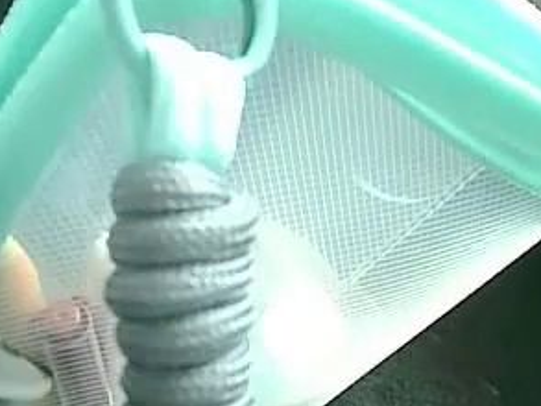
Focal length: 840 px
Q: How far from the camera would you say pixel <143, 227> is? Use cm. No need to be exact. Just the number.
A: 10
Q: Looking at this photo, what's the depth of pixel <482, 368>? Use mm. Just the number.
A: 356
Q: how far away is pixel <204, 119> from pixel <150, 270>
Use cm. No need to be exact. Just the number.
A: 2
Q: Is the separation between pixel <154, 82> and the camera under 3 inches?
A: nope
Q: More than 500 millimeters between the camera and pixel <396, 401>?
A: nope
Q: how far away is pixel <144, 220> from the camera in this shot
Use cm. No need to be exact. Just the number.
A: 10
